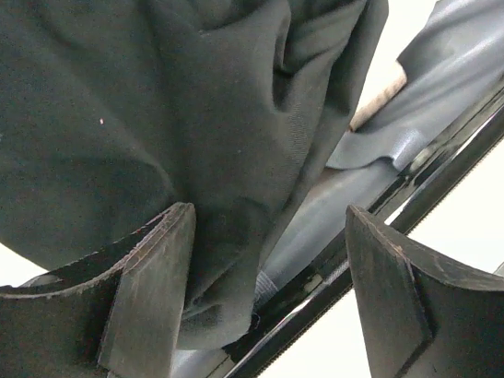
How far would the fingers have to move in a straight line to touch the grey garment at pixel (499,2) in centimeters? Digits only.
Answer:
16.6
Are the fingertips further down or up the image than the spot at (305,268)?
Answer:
up
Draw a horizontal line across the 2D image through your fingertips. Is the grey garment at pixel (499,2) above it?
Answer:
yes
